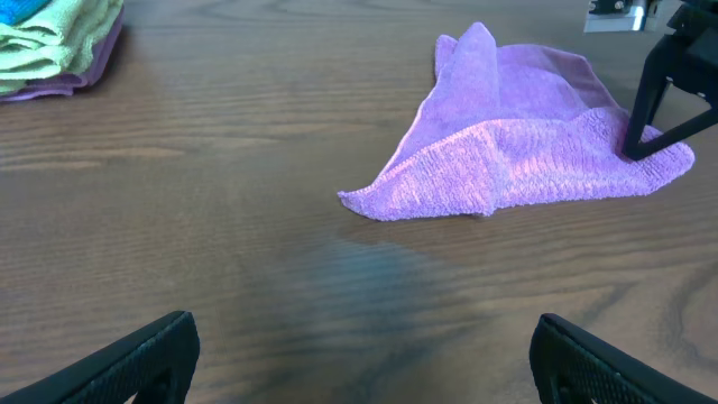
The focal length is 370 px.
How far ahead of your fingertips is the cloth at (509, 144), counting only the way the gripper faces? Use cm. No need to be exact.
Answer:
18 cm.
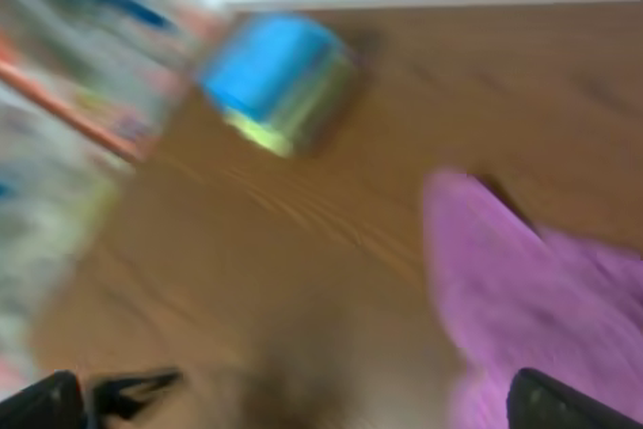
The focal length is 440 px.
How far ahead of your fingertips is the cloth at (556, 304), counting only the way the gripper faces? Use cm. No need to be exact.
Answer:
24 cm.
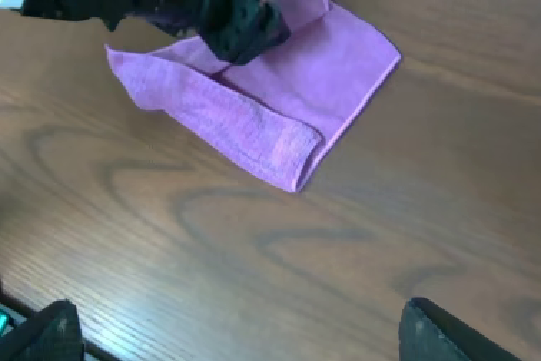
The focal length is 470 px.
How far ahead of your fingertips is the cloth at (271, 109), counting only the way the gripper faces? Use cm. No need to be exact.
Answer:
41 cm.
